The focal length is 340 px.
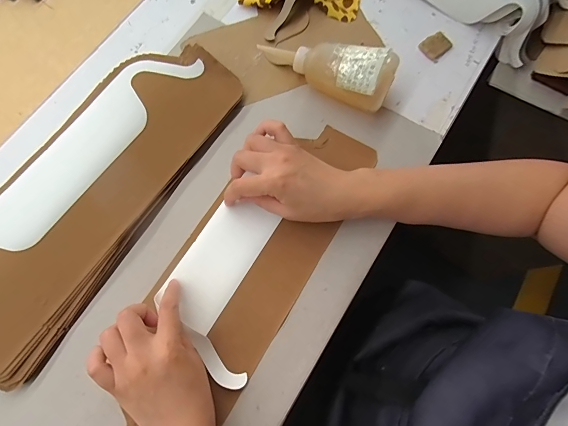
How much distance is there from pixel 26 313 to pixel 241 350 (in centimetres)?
22.0

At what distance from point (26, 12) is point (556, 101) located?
0.756 metres

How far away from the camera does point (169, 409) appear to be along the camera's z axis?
0.272 m

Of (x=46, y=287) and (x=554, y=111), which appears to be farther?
(x=554, y=111)

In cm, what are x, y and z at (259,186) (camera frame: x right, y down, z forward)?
(-2.6, -2.6, 33.1)

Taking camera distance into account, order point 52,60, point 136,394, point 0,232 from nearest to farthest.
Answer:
1. point 136,394
2. point 0,232
3. point 52,60

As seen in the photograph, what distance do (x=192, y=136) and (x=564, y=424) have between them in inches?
16.04

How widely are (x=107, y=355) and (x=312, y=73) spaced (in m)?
0.372

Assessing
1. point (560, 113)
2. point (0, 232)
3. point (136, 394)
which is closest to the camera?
point (136, 394)

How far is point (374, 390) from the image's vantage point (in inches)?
15.45

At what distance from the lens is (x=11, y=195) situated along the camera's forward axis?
32.8cm

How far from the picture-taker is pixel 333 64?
1.278 ft

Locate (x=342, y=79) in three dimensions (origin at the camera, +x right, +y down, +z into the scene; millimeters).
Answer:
(65, -152, 390)

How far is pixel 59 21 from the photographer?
43.9 centimetres

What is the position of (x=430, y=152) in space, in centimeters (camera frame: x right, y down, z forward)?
(17.5, -7.3, 42.4)

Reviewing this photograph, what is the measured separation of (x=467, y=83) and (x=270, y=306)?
0.375 m

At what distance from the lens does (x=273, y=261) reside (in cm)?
36.5

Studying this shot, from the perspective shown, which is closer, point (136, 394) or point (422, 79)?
point (136, 394)

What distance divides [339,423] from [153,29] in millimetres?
571

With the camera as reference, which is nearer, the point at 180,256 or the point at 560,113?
the point at 180,256

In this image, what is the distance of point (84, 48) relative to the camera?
434 mm

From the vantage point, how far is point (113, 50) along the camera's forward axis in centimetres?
43.8

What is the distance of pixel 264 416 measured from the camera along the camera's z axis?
1.051 ft
